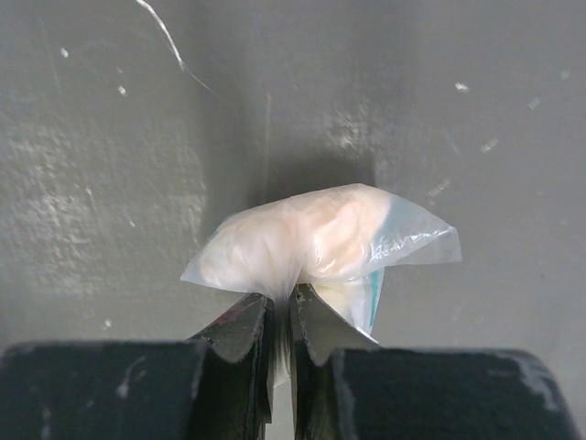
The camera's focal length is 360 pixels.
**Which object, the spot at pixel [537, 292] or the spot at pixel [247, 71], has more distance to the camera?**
the spot at pixel [537, 292]

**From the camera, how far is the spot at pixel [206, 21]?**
12.4 centimetres

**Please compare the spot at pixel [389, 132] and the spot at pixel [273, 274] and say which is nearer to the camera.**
the spot at pixel [273, 274]

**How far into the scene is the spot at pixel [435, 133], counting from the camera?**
14.8 centimetres

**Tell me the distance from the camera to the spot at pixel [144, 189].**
14.4 centimetres

